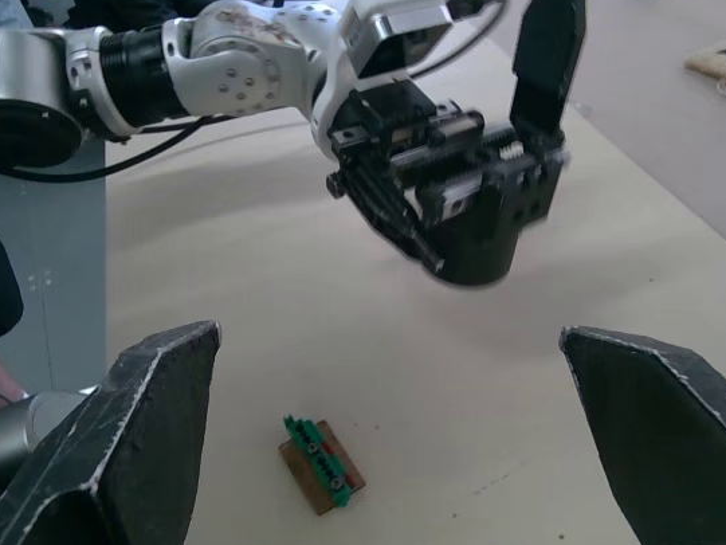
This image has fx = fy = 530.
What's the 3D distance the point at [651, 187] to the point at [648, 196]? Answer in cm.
approximately 1.1 centimetres

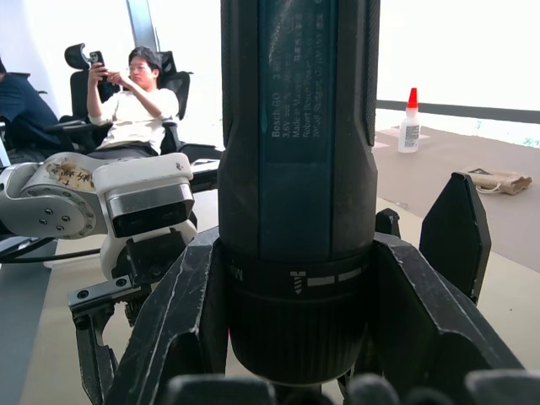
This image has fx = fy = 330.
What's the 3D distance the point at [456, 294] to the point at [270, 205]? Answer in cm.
approximately 4.0 centimetres

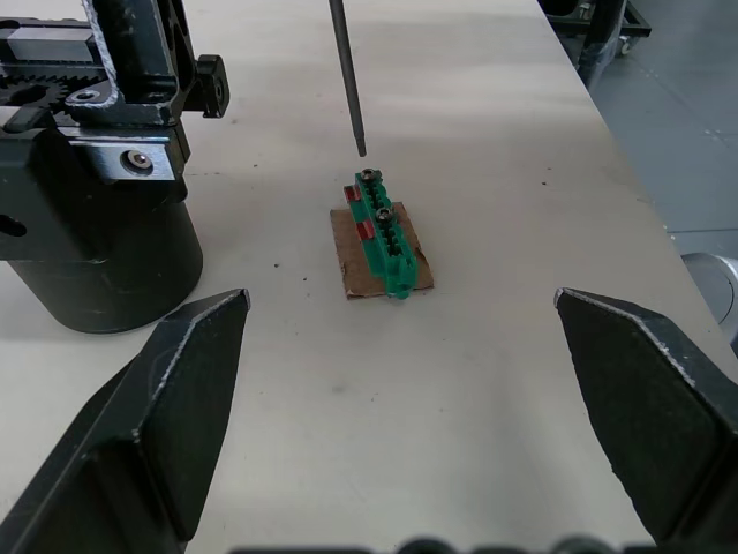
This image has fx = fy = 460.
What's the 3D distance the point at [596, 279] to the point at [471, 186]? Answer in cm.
approximately 5.9 centimetres

